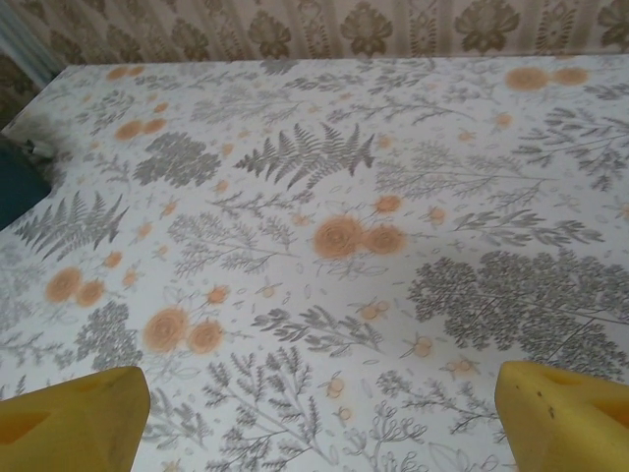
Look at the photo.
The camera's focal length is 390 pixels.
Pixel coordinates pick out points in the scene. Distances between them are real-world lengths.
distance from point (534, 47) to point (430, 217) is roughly 27.2 centimetres
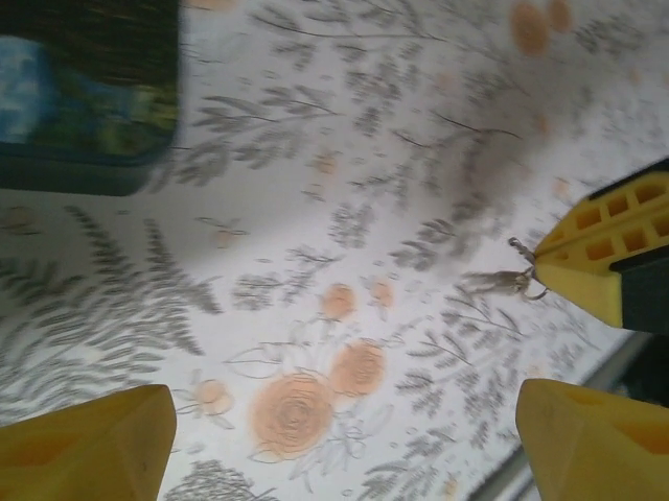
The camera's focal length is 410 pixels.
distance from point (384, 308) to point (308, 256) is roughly 5.2 centimetres
